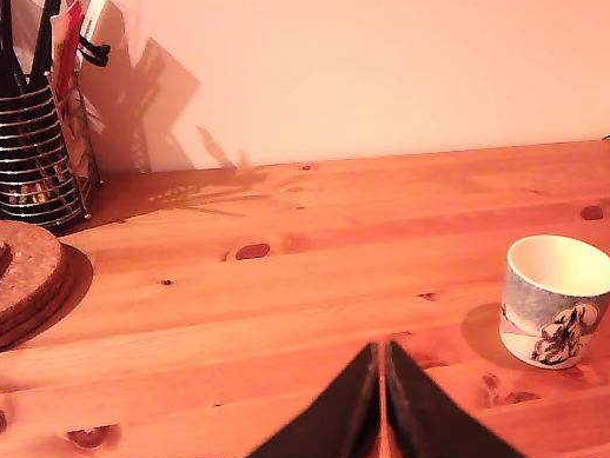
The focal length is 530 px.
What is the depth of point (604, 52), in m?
0.768
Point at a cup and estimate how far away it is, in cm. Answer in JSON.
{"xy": [563, 324], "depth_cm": 40.2}
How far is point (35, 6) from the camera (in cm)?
55.2
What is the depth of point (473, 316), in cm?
48.5
